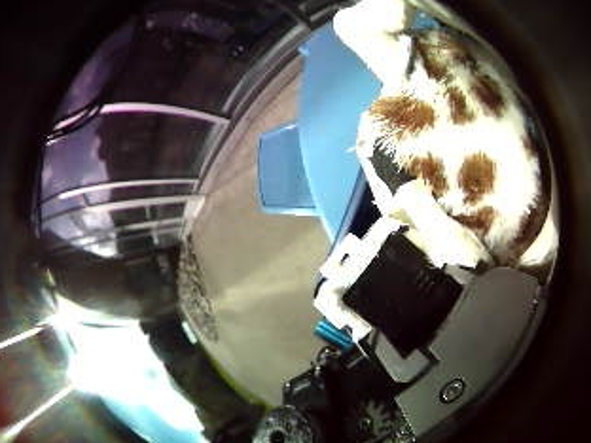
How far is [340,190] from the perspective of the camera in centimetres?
26.5

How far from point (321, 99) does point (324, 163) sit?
15.1 centimetres

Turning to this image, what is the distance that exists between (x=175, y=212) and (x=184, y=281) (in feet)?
10.683

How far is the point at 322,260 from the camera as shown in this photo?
1179 mm

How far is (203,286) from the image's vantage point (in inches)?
132.71

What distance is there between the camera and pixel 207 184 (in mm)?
2025

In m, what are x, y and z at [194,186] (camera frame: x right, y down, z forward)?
(-1.664, -0.574, 2.009)

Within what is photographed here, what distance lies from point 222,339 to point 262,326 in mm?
3629

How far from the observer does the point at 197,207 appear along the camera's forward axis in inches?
97.22

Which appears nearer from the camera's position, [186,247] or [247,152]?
[247,152]

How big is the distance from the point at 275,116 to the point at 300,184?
105.1 centimetres

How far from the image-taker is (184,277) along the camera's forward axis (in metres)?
4.006

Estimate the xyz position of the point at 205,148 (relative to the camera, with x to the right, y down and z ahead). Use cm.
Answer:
(-114.7, -93.0, 151.0)

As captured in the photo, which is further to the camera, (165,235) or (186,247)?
(186,247)

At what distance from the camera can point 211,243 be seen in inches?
98.17

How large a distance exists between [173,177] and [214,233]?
3.818 ft

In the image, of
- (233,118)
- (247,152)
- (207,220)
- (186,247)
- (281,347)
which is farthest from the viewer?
(186,247)

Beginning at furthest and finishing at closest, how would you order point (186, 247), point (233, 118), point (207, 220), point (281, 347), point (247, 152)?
point (186, 247), point (207, 220), point (281, 347), point (247, 152), point (233, 118)

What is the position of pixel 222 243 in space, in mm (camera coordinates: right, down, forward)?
(-1200, 361, 2193)

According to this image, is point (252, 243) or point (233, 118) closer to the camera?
point (233, 118)

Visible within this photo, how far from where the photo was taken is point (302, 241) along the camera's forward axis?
1.271 m

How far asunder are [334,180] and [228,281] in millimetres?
2687

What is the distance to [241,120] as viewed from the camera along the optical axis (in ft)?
4.223
